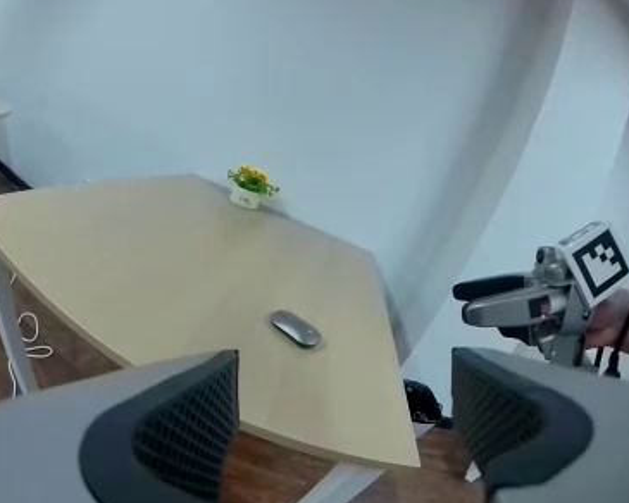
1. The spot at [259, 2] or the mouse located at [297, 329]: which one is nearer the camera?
the mouse located at [297, 329]
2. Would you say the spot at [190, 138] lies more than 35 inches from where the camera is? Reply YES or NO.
YES
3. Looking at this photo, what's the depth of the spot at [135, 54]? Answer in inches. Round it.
approx. 43 inches
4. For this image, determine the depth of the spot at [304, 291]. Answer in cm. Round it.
approx. 68 centimeters
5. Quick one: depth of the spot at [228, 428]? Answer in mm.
approx. 88 millimeters
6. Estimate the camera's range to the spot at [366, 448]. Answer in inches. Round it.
approx. 13 inches
